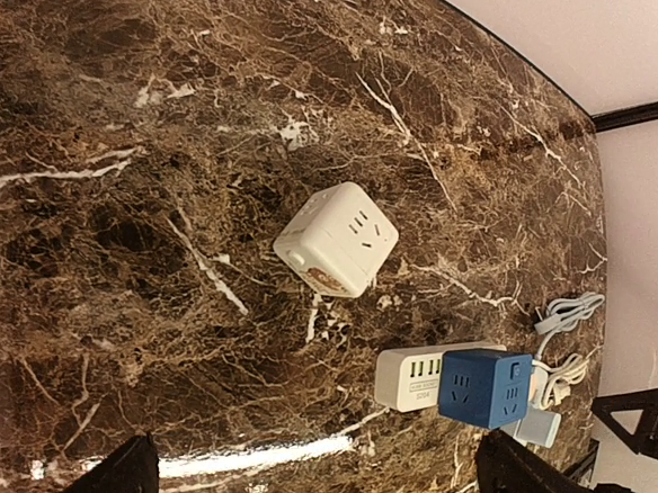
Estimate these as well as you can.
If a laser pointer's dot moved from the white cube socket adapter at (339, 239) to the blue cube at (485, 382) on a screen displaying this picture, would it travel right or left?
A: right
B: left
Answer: A
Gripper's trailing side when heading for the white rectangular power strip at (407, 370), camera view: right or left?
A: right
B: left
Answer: B
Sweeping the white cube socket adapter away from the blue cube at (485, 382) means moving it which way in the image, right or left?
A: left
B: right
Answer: A
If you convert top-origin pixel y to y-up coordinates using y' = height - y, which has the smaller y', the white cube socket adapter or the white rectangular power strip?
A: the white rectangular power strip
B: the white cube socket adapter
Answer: A
